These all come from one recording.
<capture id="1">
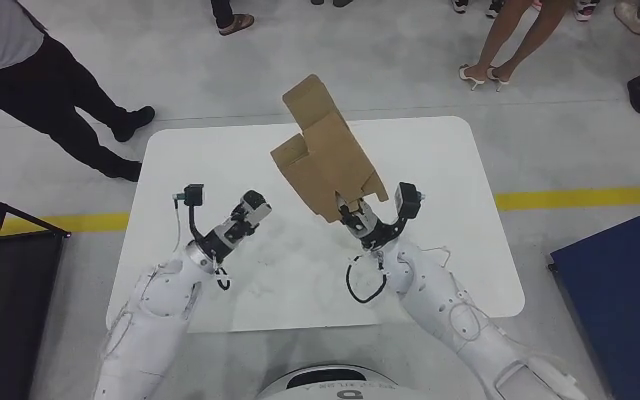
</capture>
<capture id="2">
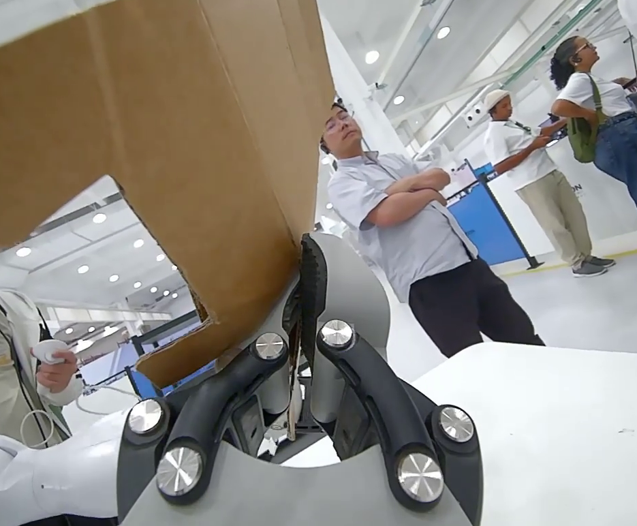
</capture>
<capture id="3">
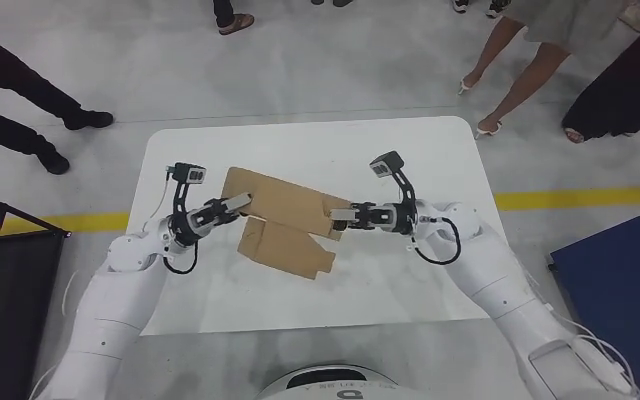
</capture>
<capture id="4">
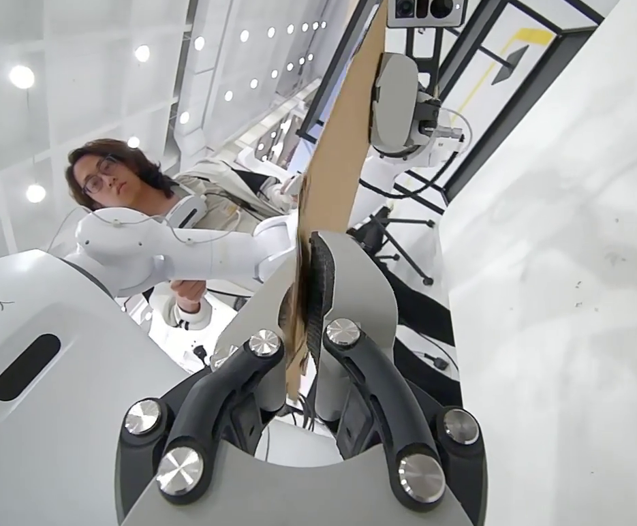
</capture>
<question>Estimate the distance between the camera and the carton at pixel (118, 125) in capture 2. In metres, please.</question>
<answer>approx. 0.066 meters</answer>
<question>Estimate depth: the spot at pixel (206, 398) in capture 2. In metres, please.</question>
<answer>approx. 0.073 meters</answer>
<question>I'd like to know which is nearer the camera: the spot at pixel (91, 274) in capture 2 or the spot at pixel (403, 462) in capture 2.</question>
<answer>the spot at pixel (403, 462) in capture 2</answer>
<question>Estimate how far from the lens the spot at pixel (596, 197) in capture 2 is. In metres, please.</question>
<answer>approx. 2.847 meters</answer>
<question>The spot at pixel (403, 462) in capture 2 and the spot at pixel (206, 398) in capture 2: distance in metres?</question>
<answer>approx. 0.043 meters</answer>
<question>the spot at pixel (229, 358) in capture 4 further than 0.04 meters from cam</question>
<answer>yes</answer>
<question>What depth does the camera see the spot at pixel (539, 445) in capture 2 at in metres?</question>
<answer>approx. 0.354 meters</answer>
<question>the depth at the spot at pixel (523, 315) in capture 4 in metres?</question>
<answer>approx. 0.346 meters</answer>
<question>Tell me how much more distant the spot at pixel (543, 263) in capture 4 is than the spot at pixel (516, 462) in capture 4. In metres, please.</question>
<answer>approx. 0.079 meters</answer>
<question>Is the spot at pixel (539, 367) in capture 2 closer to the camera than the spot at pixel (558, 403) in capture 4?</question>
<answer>no</answer>
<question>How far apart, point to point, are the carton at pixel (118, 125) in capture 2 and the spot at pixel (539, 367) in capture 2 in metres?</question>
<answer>approx. 0.597 meters</answer>
